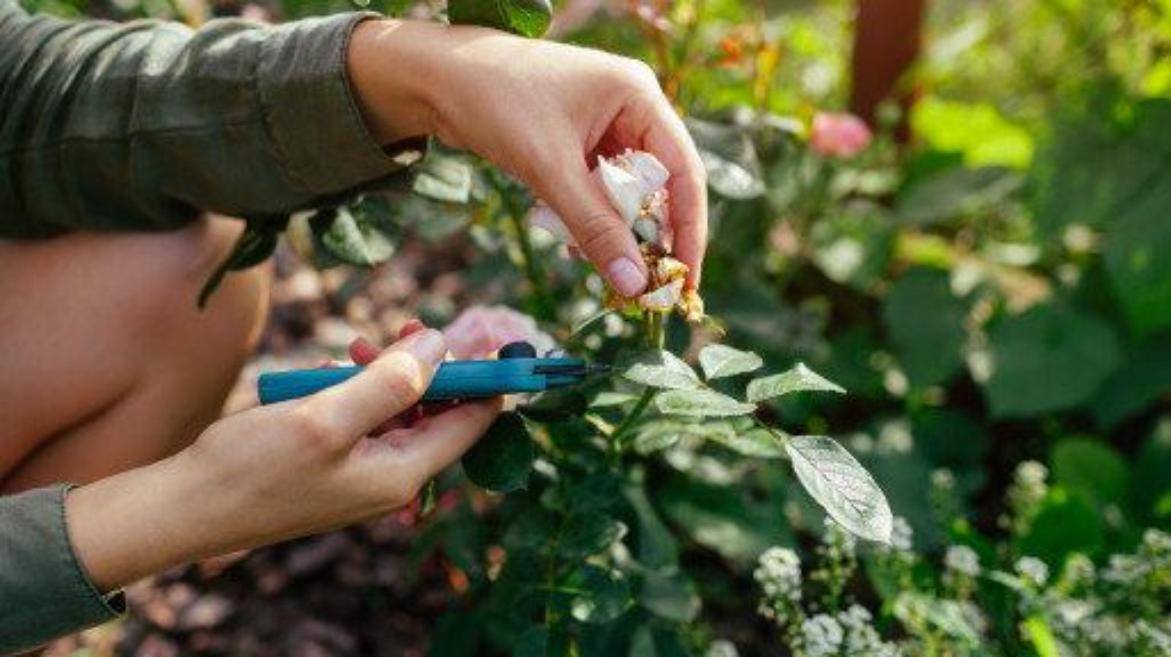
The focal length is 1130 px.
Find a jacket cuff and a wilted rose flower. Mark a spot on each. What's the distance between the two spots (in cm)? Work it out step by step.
Jacket cuff: pixel (327, 115), depth ≈ 56.5 cm
Wilted rose flower: pixel (647, 222), depth ≈ 50.5 cm
Gap in the image plane ≈ 16.7 cm
Depth gap = 56.5 - 50.5 = 6.0 cm
Total distance = sqrt(gap in the image plane^2 + depth gap^2) = sqrt(16.7^2 + 6.0^2) = 17.7 cm
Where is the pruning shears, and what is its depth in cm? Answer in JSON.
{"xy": [450, 375], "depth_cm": 50.5}
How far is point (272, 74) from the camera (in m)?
0.57
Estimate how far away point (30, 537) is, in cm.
48.2
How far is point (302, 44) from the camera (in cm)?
56.2
